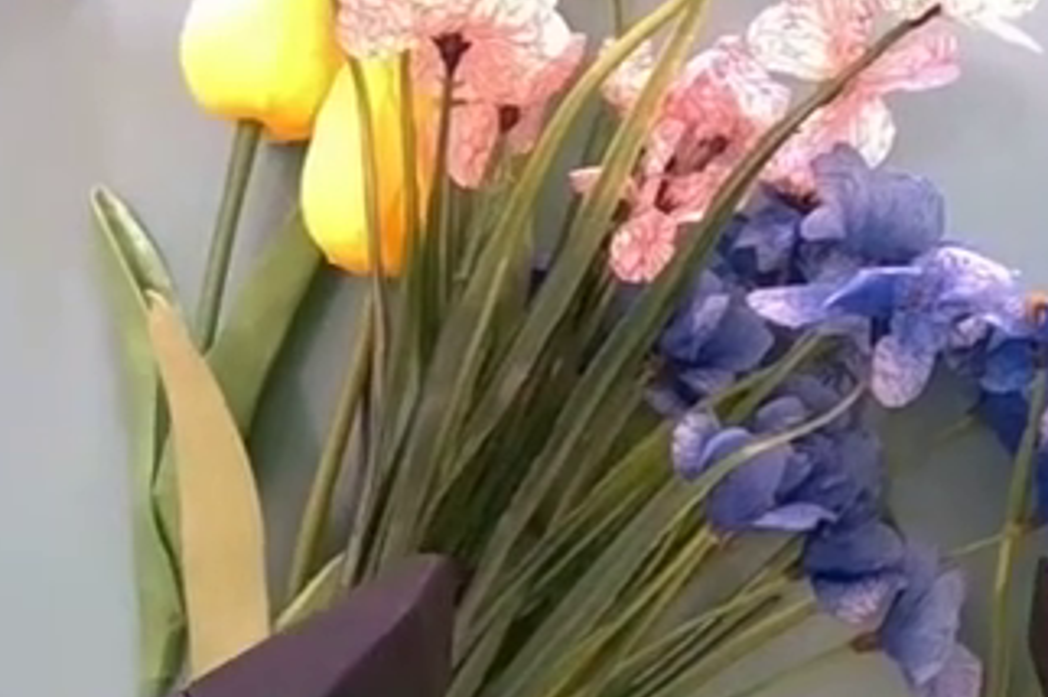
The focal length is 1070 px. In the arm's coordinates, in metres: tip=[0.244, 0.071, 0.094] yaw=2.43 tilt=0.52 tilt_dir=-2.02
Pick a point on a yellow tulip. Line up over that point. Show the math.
Yellow tulip: pixel (336, 177)
Going straight down, the gripper lands at: (797, 598)
Gap right in the picture ≈ -0.085 m
Gap up in the picture ≈ 0.079 m
Picture right, in the arm's axes = (cos(yaw), sin(yaw)) = (cos(2.43), sin(2.43)) = (-0.757, 0.653)
Picture up, in the arm's axes = (-sin(yaw), cos(yaw)) = (-0.653, -0.757)
Move = gap right × picture right + gap up × picture up = -0.085 × (-0.757, 0.653) + 0.079 × (-0.653, -0.757) = (0.013, -0.115) m
Target = tip + move = (0.244, 0.071) + (0.013, -0.115) = (0.257, -0.044) m
Length of the move = √(0.013² + (-0.115)²) = 0.116 m
Lined up before the move (within 0.02 m)? 0.116 ≥ 0.02, so no
